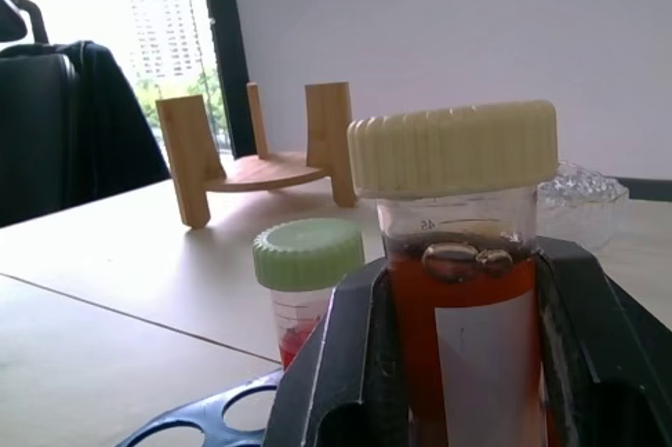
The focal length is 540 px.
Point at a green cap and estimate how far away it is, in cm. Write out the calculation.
Pixel: (307, 254)
Opposite edges: (254, 261), (362, 248)
Size in the image = √((362 - 254)² + (261 - 248)²) = 109 px
True size ≈ 3.3 cm
Depth = focal length × true size / size in the image = 540 × 3.3 / 109 = 16.3 cm
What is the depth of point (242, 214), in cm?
64.0
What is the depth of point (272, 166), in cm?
64.0
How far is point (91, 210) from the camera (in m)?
0.684
